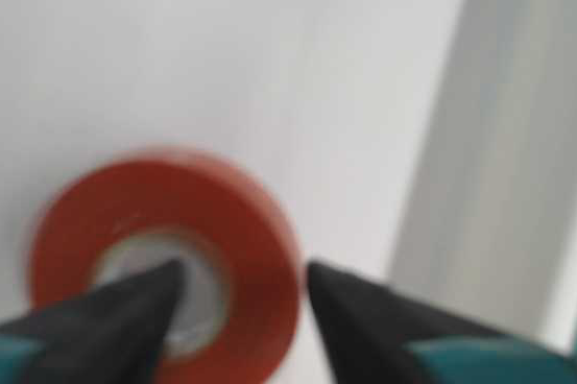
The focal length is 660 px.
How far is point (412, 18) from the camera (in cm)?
19.8
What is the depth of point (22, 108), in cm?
19.8
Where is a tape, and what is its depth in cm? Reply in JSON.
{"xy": [154, 206], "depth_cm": 17.5}
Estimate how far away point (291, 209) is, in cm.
20.1
